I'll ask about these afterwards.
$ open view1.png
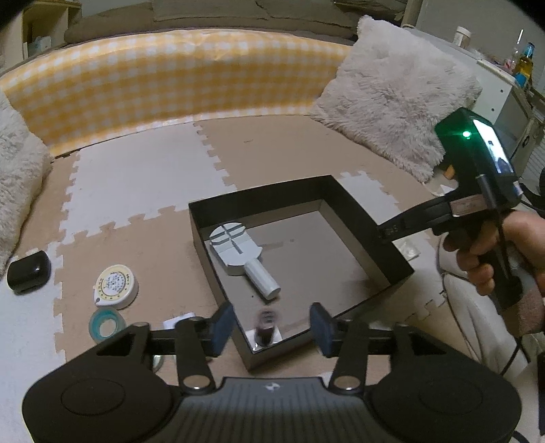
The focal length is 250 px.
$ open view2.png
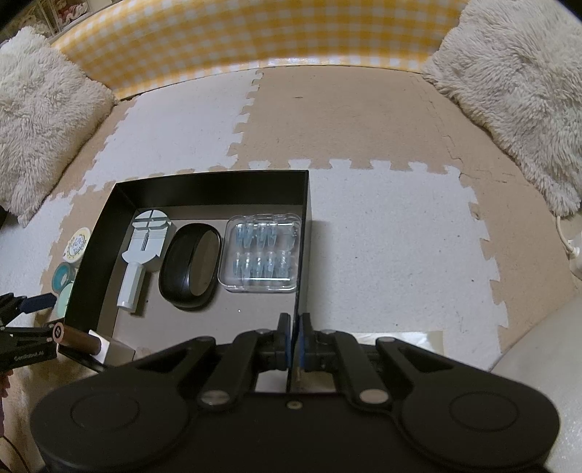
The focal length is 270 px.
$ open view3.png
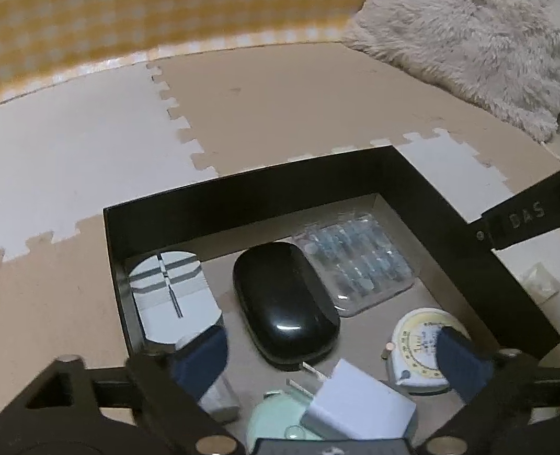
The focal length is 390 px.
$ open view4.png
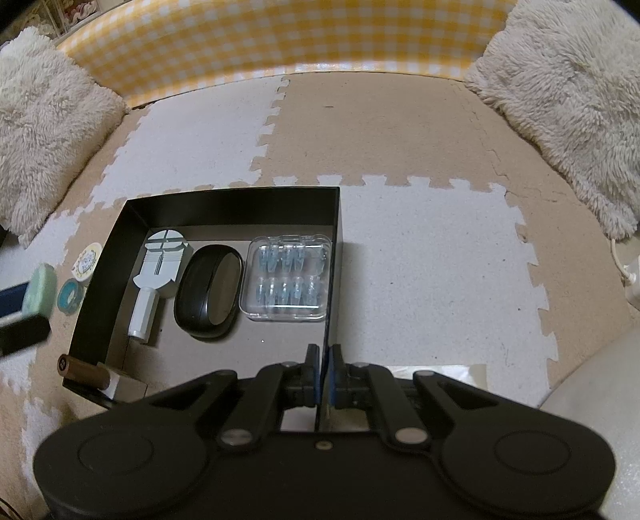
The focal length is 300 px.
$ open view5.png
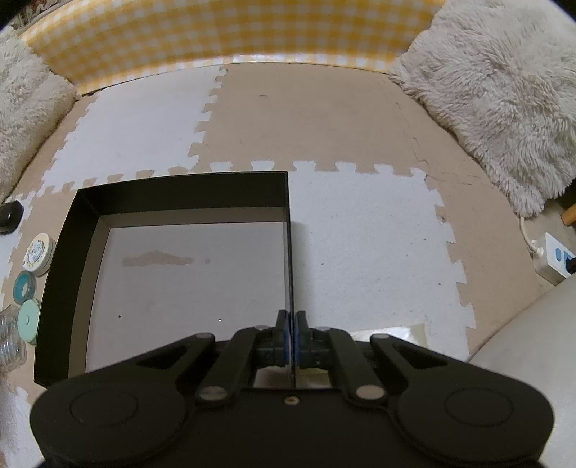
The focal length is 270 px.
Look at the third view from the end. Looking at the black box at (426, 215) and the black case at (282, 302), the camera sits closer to the black case.
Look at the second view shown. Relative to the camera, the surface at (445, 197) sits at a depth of 27 cm.
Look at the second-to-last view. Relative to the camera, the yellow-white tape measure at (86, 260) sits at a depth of 26 cm.
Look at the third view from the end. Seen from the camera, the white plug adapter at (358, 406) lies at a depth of 17 cm.
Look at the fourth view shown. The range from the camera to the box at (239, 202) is 23 cm.
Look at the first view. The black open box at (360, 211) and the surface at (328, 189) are 6 cm apart.
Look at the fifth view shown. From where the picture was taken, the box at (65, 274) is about 17 cm away.
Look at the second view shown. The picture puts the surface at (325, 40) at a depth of 38 cm.
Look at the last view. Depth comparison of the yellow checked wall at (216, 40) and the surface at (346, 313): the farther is the yellow checked wall at (216, 40).
